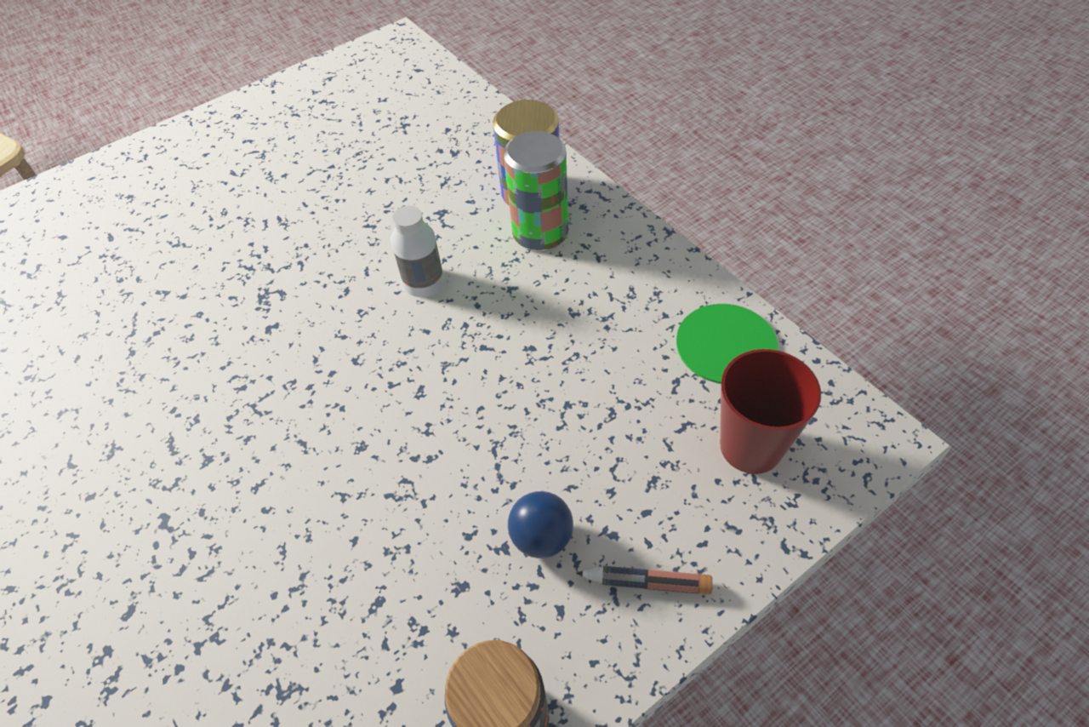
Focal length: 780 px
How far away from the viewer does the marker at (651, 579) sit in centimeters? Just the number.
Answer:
64.9
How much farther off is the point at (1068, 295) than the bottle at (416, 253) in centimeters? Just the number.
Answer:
109.3
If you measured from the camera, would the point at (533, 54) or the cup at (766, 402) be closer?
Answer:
cup at (766, 402)
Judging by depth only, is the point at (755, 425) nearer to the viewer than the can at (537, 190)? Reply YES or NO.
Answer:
YES
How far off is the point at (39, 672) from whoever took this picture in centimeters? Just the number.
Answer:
64.2
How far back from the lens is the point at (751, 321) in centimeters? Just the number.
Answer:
81.9
